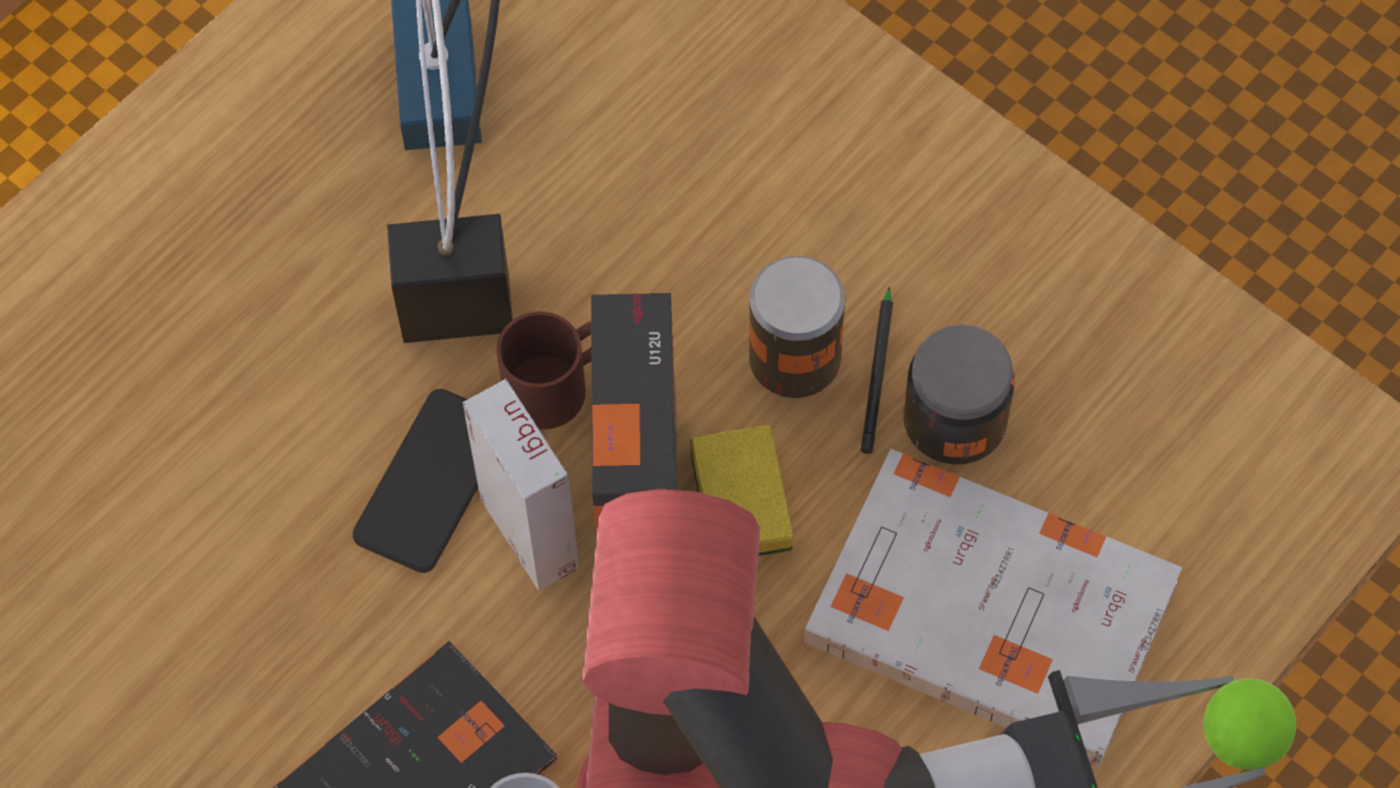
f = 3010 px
measured depth of the pen at pixel [877, 374] (centimeters) = 240
estimated depth of the jar at pixel [958, 394] (centimeters) = 230
line length the pen at pixel [877, 374] to the spot at [1045, 687] (centimeters) = 30
the phone at pixel [422, 488] range from camera (centimeters) = 237
the can at pixel [796, 326] depth value (centimeters) = 231
the spot at [1018, 537] depth estimate (centimeters) = 232
depth reading for the spot at [991, 686] (centimeters) = 227
